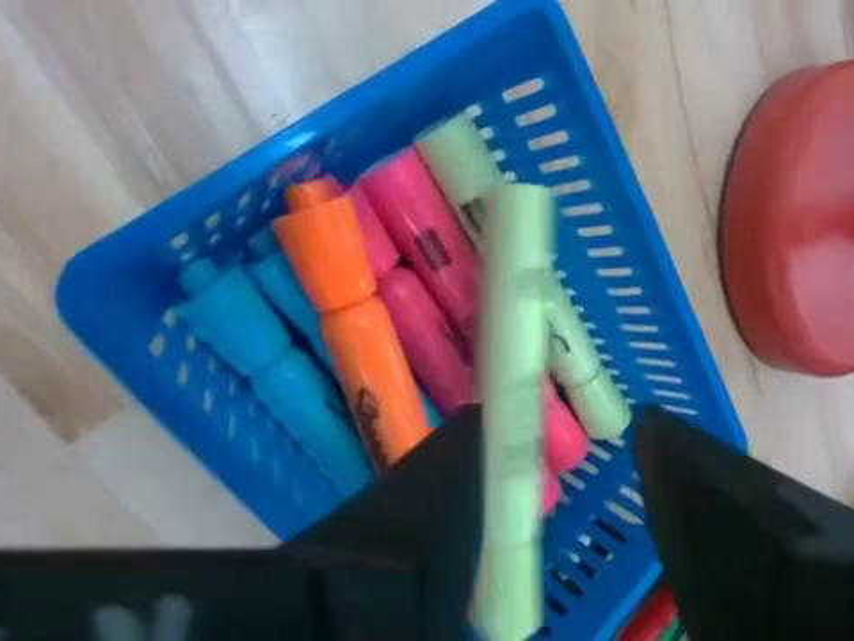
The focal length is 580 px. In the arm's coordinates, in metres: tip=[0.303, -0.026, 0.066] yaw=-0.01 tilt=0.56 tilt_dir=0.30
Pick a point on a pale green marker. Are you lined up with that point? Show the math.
Pale green marker: pixel (516, 267)
Spot straight below the gripper: (435, 358)
Error right in the picture ≈ 0.014 m
Error up in the picture ≈ 0.025 m
Picture right, in the arm's axes = (cos(yaw), sin(yaw)) = (cos(-0.01), sin(-0.01)) = (1.000, -0.010)
Picture up, in the arm's axes = (-sin(yaw), cos(yaw)) = (0.010, 1.000)
Move = error right · picture right + error up · picture up = 0.014 · (1.000, -0.010) + 0.025 · (0.010, 1.000) = (0.014, 0.025) m
Target = tip + move = (0.303, -0.026) + (0.014, 0.025) = (0.317, -0.001) m
Length of the move = √(0.014² + 0.025²) = 0.029 m
Lined up (within 0.02 m)? 0.029 ≥ 0.02, so no
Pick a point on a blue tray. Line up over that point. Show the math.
Blue tray: pixel (625, 267)
Spot straight below the gripper: (435, 358)
Error right in the picture ≈ 0.051 m
Error up in the picture ≈ 0.024 m
Picture right, in the arm's axes = (cos(yaw), sin(yaw)) = (cos(-0.01), sin(-0.01)) = (1.000, -0.010)
Picture up, in the arm's axes = (-sin(yaw), cos(yaw)) = (0.010, 1.000)
Move = error right · picture right + error up · picture up = 0.051 · (1.000, -0.010) + 0.024 · (0.010, 1.000) = (0.051, 0.023) m
Target = tip + move = (0.303, -0.026) + (0.051, 0.023) = (0.354, -0.003) m
Length of the move = √(0.051² + 0.023²) = 0.056 m
Lined up before moving (within 0.02 m)? 0.056 ≥ 0.02, so no
